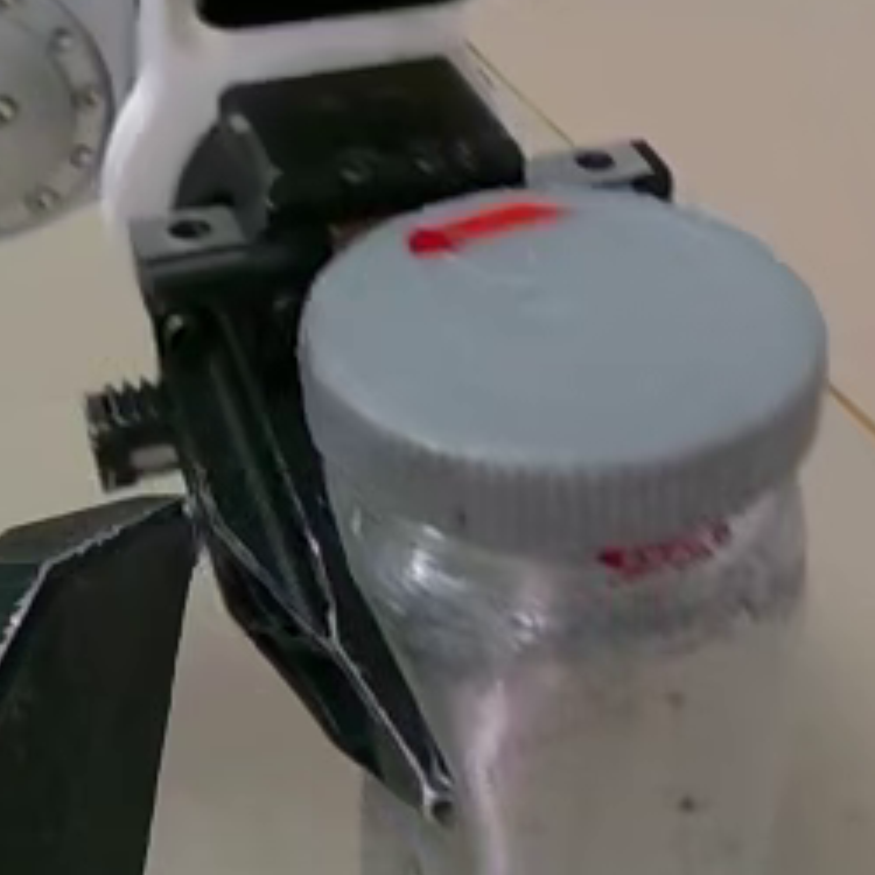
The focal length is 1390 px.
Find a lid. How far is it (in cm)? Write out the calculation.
Pixel: (540, 369)
Endpoints: (302, 371), (824, 371)
Size in pixels = 824 - 302 = 522 px
Real size ≈ 4.5 cm
Distance = focal length × real size / size in pixels = 1390 × 4.5 / 522 = 12.0 cm
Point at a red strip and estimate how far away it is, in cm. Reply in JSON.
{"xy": [509, 218], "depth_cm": 14.2}
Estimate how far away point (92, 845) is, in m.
0.077
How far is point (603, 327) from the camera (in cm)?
12.4
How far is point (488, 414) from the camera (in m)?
0.114
